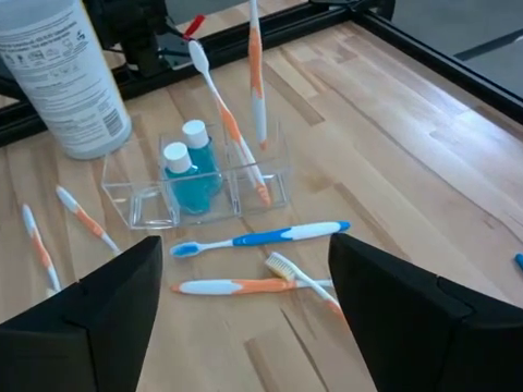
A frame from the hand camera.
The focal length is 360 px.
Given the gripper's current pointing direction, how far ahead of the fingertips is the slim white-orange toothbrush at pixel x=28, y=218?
roughly 290mm
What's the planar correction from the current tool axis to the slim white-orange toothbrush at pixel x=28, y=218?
left: 240mm and down: 123mm
